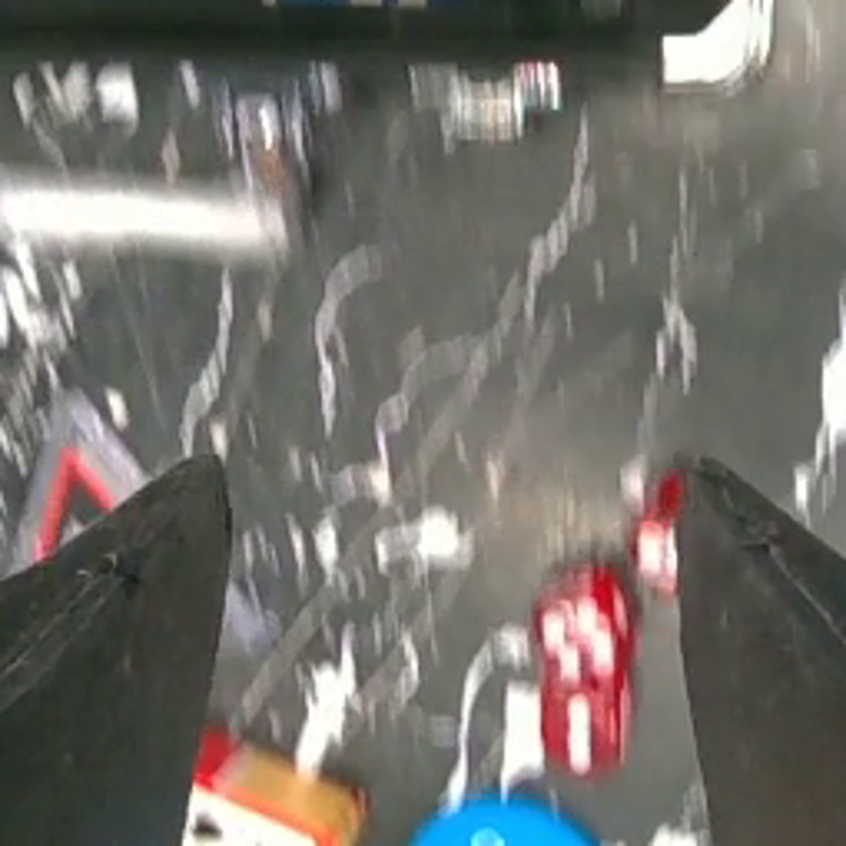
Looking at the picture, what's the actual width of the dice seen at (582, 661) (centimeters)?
2.1
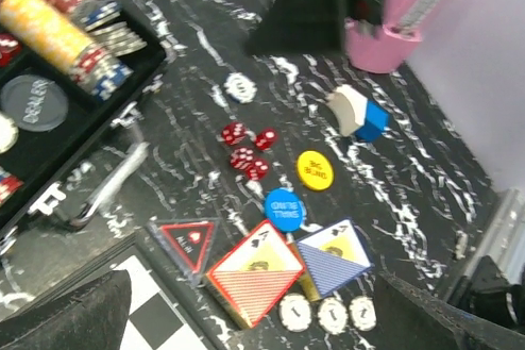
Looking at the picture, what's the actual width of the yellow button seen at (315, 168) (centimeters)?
5.3
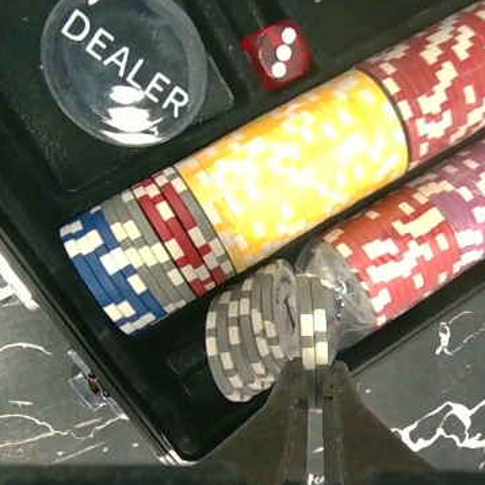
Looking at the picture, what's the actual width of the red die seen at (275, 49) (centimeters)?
2.0
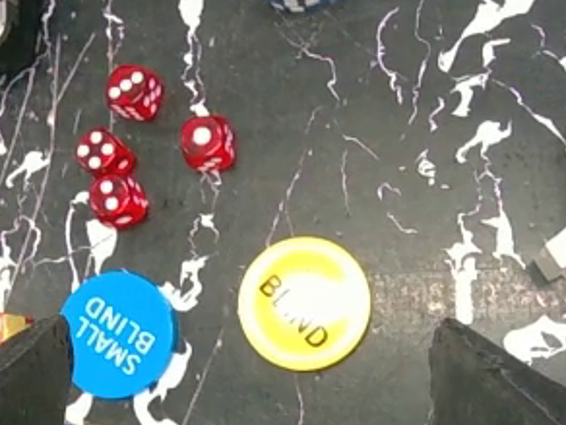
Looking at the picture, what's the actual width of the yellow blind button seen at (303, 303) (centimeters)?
5.1
